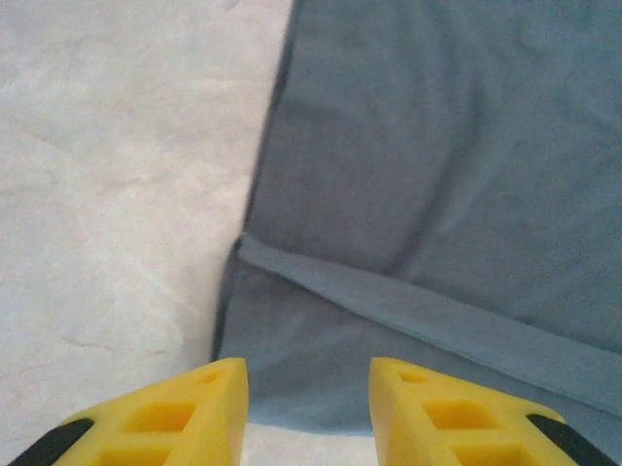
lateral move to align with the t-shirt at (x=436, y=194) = right 82 millimetres
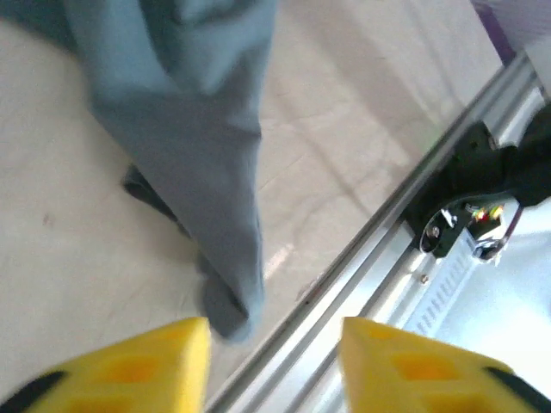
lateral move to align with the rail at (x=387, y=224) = right 116 millimetres
